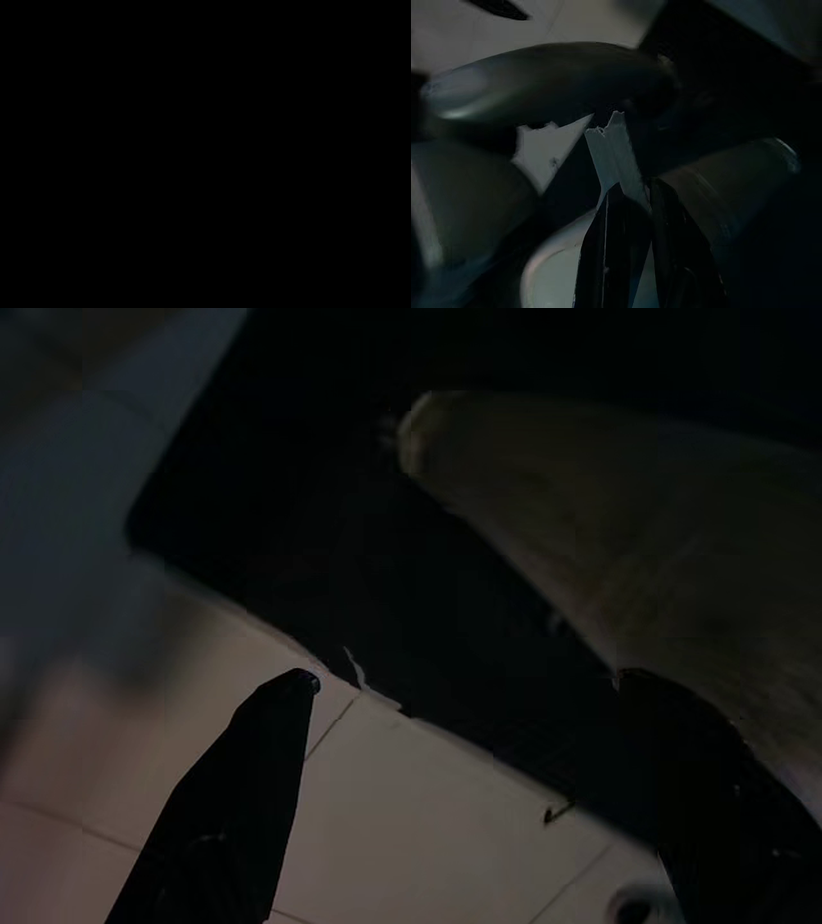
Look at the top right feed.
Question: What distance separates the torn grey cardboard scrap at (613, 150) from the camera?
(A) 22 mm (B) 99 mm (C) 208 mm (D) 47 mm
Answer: (B) 99 mm

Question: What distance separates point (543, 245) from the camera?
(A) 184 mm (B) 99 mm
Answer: (A) 184 mm

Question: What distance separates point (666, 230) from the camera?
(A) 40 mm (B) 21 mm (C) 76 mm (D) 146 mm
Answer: (C) 76 mm

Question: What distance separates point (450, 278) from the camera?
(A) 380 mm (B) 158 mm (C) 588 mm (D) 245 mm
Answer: (B) 158 mm

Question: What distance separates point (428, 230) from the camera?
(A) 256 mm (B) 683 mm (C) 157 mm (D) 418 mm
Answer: (C) 157 mm

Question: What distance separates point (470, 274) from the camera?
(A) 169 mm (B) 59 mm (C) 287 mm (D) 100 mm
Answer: (A) 169 mm

